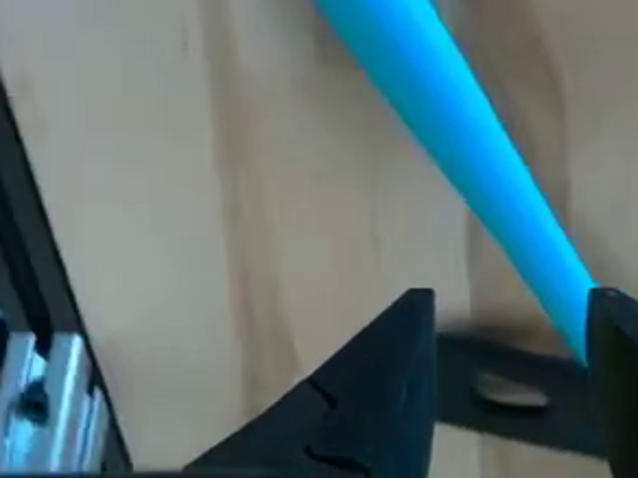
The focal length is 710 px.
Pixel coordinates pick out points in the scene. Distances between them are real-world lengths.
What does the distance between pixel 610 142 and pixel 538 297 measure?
37 millimetres

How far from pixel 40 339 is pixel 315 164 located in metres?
0.090

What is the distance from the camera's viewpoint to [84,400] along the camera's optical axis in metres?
0.196

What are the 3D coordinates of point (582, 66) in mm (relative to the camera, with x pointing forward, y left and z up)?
(127, -49, 33)

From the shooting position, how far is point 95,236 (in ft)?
0.576

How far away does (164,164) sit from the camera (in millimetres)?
161

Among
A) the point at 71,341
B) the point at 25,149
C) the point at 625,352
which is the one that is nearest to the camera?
the point at 625,352

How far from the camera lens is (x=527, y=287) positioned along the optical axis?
15.2 centimetres

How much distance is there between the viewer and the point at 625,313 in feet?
0.297

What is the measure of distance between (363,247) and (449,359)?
0.110ft

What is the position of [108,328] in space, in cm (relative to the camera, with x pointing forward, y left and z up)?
(18.9, 5.0, -2.2)

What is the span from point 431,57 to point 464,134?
0.61 inches

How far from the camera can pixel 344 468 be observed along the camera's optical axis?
0.194ft

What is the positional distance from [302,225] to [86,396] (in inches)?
3.08

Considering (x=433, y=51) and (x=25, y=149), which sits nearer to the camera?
(x=433, y=51)

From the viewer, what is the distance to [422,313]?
95mm

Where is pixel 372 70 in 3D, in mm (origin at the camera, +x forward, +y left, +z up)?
(132, -10, 31)

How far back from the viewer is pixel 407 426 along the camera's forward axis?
74mm

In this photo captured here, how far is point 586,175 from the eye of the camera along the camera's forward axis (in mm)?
137

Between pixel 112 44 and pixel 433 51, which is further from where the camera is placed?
pixel 112 44

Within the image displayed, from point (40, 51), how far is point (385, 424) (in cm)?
12.2

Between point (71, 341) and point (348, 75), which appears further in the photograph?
point (71, 341)

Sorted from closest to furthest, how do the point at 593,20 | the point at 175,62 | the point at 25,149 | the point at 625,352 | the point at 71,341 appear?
the point at 625,352, the point at 593,20, the point at 175,62, the point at 25,149, the point at 71,341
